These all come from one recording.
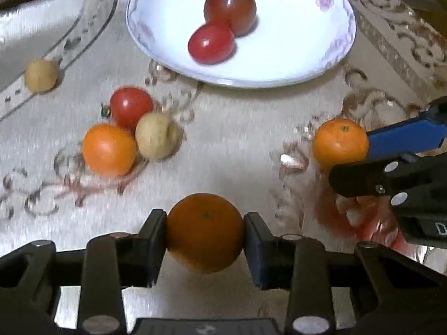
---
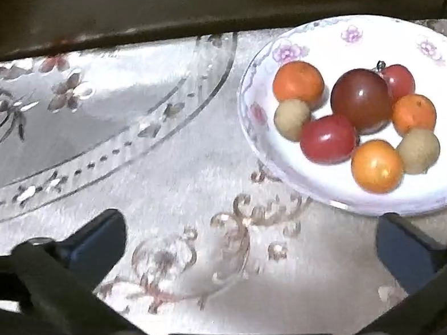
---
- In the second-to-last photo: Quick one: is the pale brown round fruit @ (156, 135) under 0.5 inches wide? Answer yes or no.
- no
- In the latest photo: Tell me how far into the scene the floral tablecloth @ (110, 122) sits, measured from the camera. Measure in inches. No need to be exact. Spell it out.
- twelve inches
